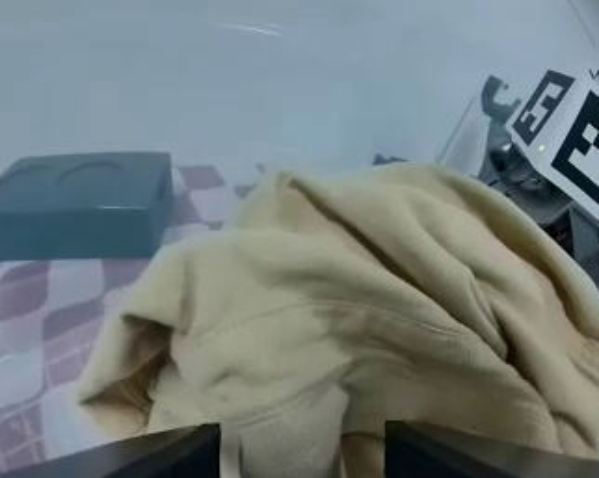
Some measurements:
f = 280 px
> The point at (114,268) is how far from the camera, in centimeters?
Approximately 27.9 cm
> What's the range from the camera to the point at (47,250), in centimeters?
Approximately 26.2 cm
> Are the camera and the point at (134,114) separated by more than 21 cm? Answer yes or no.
Yes
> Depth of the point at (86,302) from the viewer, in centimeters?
Approximately 23.8 cm
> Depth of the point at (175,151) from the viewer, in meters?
Approximately 0.519 m
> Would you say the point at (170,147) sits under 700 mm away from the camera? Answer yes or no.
Yes
